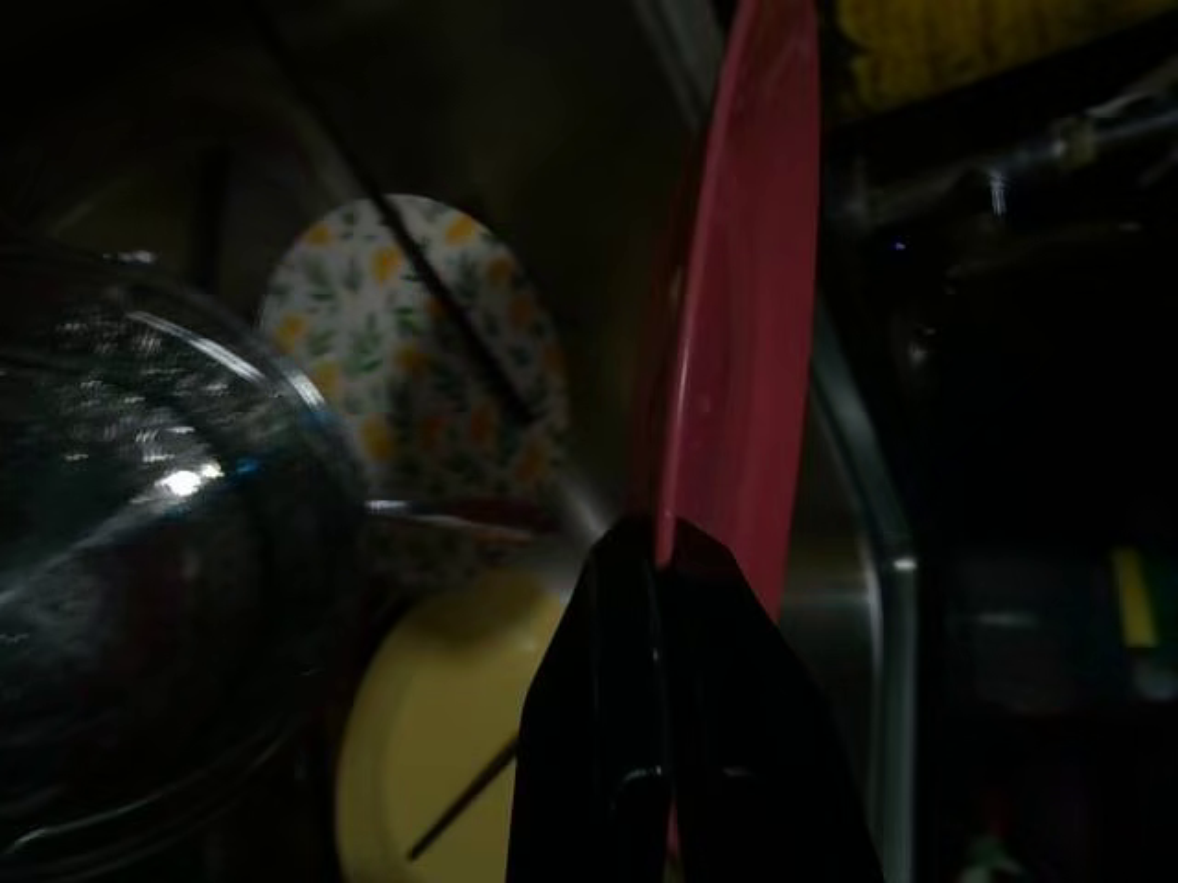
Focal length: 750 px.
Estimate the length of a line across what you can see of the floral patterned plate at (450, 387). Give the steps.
True size ≈ 17.5 cm
Edges: (333, 210), (524, 499)
Size in pixels = √((524 − 333)² + (499 − 210)²) = 346 px
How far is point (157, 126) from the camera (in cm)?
27.1
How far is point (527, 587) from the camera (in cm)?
46.8
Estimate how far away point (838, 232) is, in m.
0.380
